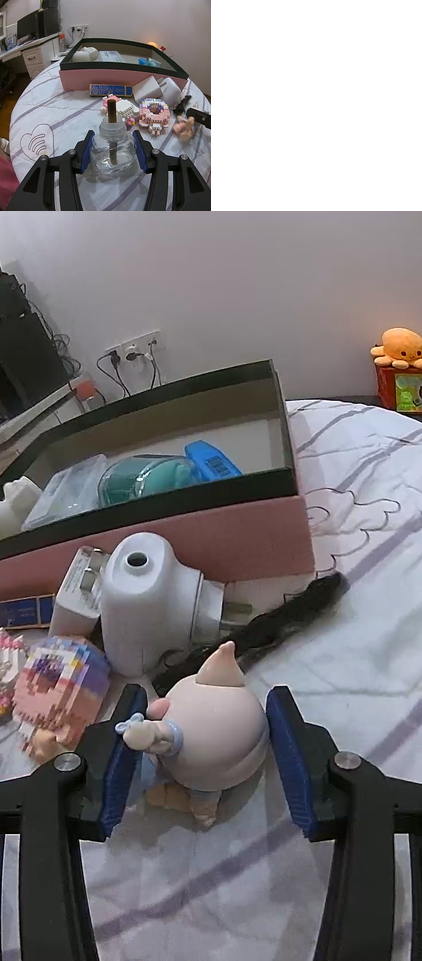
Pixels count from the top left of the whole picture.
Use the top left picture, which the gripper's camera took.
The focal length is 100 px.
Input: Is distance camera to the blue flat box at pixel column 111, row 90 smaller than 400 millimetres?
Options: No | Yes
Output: Yes
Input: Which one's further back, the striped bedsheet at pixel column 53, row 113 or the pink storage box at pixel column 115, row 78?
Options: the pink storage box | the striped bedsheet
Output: the pink storage box
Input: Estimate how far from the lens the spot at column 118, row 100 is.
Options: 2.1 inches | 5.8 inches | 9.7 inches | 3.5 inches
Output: 5.8 inches
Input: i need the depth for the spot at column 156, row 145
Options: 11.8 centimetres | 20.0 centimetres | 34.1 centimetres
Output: 11.8 centimetres
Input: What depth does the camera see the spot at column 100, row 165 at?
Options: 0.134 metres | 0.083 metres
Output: 0.083 metres
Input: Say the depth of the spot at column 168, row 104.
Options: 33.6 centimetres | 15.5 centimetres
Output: 15.5 centimetres
